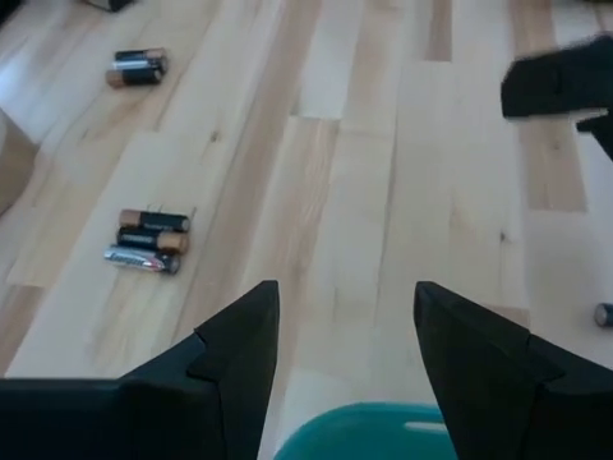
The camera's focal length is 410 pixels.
<question>What depth does the camera see pixel <230, 418> at?</question>
<answer>66 millimetres</answer>
<question>Quick check: how far is pixel <446, 381> from pixel <230, 418>?</question>
<answer>46 millimetres</answer>
<question>Please tell me the depth of pixel <160, 228> as seen from the camera.</question>
<answer>285 millimetres</answer>
